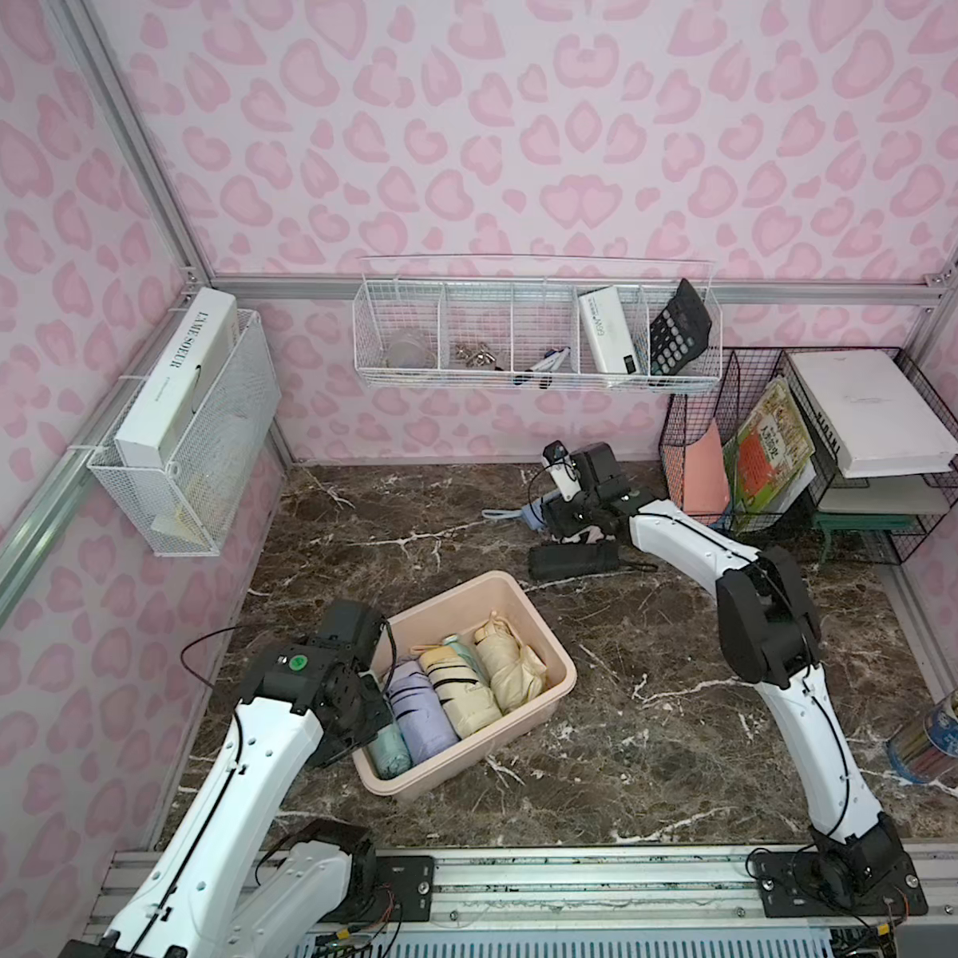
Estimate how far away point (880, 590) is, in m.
1.037
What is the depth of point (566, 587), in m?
1.042
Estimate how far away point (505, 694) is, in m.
0.849
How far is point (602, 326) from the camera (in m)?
0.928
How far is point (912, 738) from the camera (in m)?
0.795
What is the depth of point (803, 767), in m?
0.663
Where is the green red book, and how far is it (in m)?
(770, 451), 1.041 m
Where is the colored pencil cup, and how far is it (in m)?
(931, 742), 0.759 m
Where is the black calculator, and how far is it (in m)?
(681, 330), 0.931 m
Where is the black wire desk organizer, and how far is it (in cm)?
(883, 519), 99.2 cm
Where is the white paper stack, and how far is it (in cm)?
(873, 413), 95.9 cm
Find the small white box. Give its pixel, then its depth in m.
(614, 347), 0.941 m
